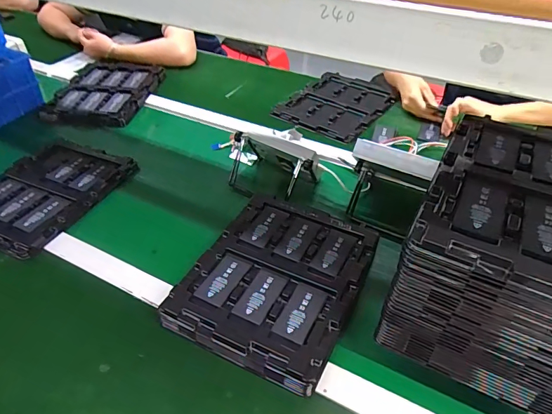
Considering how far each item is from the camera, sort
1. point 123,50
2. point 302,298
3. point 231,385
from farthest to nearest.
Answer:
1. point 123,50
2. point 302,298
3. point 231,385

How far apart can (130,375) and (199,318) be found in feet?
0.346

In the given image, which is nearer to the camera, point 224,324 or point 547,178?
point 547,178

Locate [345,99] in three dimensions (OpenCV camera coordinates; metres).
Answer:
(0.174, -0.272, 1.033)

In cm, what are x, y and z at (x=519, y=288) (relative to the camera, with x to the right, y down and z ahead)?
(20.2, 6.8, 34.0)

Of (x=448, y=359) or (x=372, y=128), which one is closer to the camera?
(x=448, y=359)

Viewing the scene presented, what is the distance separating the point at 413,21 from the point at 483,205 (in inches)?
9.26

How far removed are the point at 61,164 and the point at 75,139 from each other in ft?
0.293

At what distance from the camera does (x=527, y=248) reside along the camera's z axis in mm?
361

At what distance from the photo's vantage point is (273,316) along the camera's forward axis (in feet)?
1.730

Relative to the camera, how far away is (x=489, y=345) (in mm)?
393

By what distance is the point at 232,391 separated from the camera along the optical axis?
492 millimetres

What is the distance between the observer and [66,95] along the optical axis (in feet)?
3.295

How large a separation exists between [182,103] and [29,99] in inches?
13.85

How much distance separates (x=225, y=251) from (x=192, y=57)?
0.773 metres

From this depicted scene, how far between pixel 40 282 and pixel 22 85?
1.893ft

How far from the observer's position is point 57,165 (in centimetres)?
79.5

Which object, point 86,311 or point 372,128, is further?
point 372,128

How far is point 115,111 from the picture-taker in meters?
0.964

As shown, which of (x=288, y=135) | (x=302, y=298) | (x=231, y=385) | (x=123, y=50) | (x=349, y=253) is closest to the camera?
(x=231, y=385)

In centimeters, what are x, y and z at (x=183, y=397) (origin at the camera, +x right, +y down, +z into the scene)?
(-10.9, 22.6, 48.5)

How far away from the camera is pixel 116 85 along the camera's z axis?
3.403 ft

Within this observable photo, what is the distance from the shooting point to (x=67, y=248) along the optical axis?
652 millimetres
